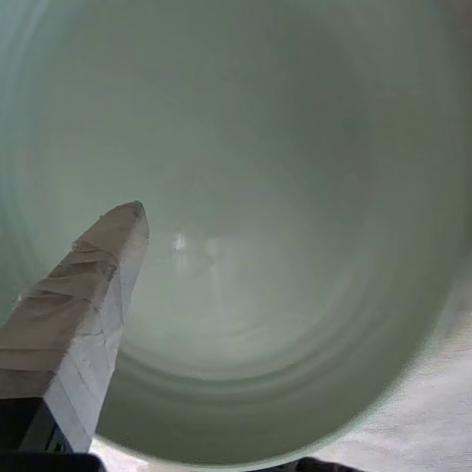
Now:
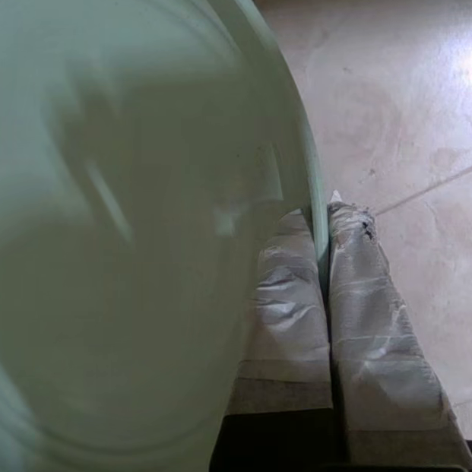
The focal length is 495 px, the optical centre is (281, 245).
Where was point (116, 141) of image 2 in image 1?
out of view
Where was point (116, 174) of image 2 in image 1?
out of view
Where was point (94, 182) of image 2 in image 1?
out of view
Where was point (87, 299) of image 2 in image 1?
out of view
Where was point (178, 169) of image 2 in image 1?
out of view
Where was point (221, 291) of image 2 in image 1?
out of view
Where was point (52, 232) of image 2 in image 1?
out of view
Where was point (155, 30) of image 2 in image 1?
out of view
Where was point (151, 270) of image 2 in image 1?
out of view
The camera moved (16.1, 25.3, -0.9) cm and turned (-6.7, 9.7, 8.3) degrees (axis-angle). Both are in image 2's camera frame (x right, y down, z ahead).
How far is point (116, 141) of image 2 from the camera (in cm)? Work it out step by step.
In image 1: out of view, so can't triangulate
Estimated depth ≈ 16.3 cm
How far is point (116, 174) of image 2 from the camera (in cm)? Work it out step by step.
In image 1: out of view, so can't triangulate
Estimated depth ≈ 16.6 cm
